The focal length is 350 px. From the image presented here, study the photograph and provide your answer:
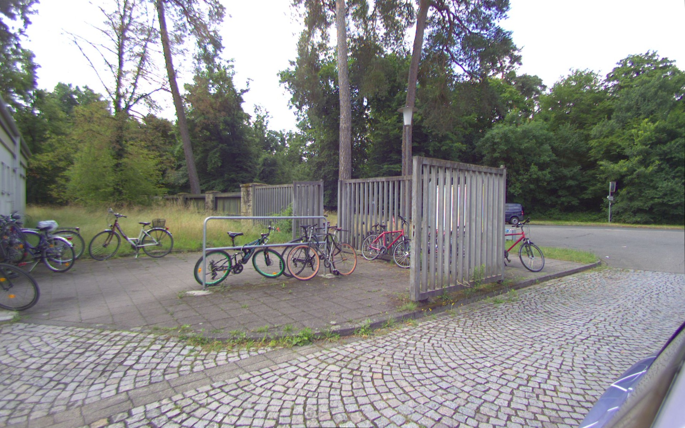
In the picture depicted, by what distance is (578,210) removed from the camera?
4270 cm

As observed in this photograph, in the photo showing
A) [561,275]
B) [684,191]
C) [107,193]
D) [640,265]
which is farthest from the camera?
[684,191]

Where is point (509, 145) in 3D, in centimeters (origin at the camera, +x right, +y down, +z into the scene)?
(1872, -673, 3859)

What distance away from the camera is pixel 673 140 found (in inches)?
1390

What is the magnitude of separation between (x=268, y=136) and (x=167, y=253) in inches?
2743

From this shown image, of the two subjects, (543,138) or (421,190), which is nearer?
(421,190)

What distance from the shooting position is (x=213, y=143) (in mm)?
52020

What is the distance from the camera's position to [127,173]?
23.1 meters

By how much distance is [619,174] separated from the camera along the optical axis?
3668 centimetres

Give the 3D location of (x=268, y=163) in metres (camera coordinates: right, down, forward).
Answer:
(-8.82, -5.69, 44.93)

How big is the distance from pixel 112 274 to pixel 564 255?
1217cm

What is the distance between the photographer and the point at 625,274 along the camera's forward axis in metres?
8.98

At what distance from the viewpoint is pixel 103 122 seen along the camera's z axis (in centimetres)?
2321

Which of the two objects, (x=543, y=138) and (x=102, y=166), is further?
(x=543, y=138)

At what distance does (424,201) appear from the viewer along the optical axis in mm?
5409

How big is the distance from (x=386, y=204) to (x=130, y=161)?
21.9 metres

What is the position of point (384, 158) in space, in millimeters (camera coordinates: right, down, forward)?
(5384, -5672, 40788)

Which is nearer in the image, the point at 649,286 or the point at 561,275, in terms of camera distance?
the point at 649,286

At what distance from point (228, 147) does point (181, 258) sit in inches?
1664

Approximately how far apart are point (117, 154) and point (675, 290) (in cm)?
2837

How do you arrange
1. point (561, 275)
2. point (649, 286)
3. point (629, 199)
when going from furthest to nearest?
1. point (629, 199)
2. point (561, 275)
3. point (649, 286)

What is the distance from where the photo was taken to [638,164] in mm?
35493

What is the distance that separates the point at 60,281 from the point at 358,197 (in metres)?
6.99
